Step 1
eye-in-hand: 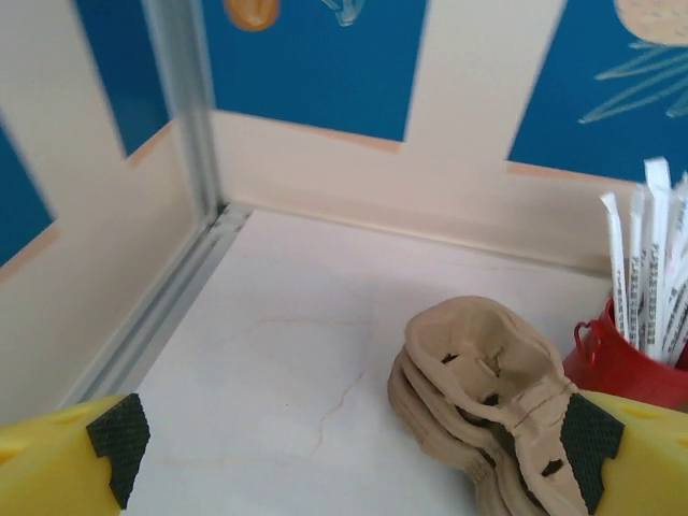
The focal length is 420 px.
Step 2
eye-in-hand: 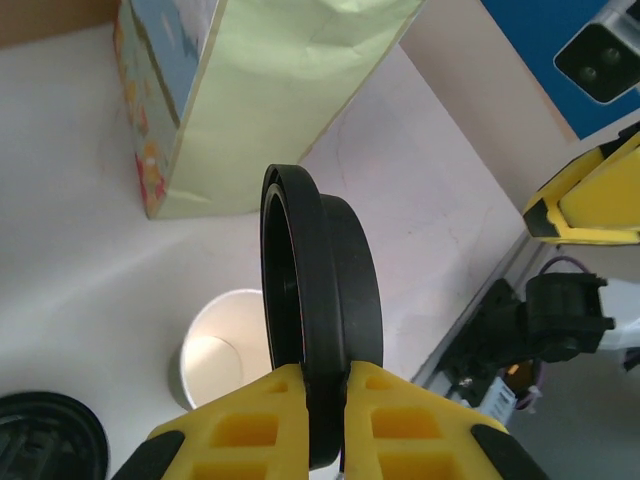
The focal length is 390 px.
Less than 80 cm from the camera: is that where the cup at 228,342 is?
Yes.
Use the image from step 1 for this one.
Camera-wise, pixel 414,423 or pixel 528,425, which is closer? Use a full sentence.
Between pixel 414,423 and pixel 528,425, the lens is nearest to pixel 528,425.
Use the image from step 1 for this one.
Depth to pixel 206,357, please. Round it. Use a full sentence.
The distance between the camera and pixel 206,357 comes out to 43 cm.
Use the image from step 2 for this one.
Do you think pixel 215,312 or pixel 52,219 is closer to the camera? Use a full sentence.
Comparing how far pixel 215,312 and pixel 52,219 are from the camera, the nearer is pixel 215,312.
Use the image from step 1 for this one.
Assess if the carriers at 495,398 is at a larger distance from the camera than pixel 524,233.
No.
